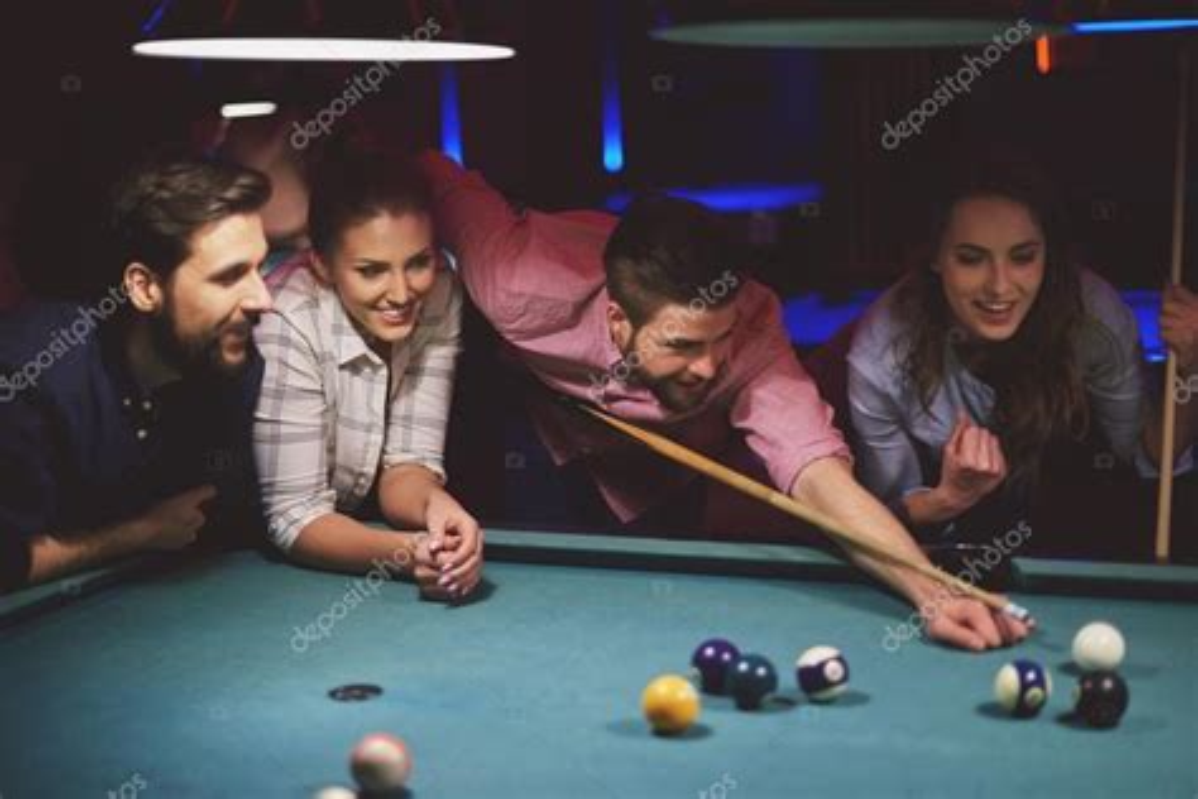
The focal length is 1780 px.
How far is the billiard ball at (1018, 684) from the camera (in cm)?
242.6
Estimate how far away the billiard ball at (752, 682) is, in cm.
247.1
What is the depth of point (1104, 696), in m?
2.39
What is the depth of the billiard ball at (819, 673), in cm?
249.2
